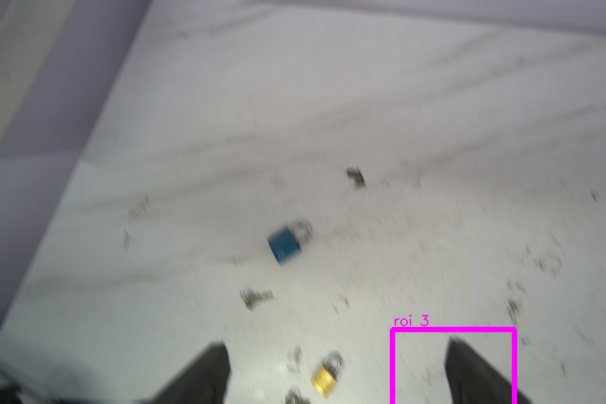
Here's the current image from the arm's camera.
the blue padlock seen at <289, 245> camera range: 35 centimetres
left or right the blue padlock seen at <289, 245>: left
